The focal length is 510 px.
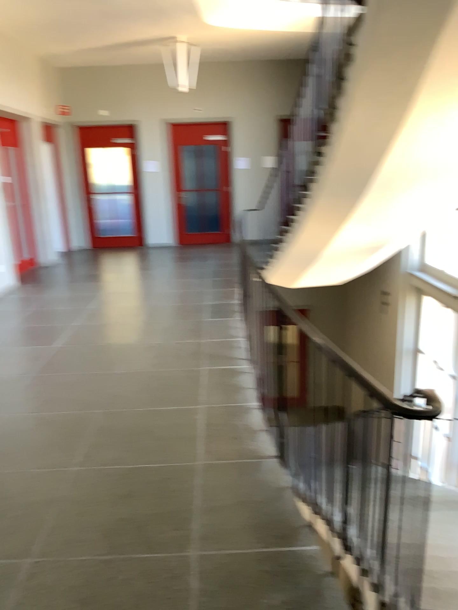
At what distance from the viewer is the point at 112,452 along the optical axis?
9.50ft

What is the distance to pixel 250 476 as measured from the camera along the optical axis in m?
2.65

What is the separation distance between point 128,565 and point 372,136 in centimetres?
323

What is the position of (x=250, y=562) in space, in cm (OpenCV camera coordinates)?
(9, 108, 207)

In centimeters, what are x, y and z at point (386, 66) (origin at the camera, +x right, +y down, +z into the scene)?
(98, -143, 313)

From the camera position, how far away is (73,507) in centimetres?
244

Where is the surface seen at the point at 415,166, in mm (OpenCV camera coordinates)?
(1528, -1075, 4156)

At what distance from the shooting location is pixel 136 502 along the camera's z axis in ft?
8.08

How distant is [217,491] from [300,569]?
24.7 inches

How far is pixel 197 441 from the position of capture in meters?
3.01

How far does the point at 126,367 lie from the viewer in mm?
4137

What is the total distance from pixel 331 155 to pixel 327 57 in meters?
0.84

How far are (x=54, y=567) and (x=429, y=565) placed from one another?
1.79 meters

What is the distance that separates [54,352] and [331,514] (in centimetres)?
265

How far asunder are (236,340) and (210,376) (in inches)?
29.7

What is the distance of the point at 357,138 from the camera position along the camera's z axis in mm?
3854

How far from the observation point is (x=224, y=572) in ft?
6.64

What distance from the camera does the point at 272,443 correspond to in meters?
2.97
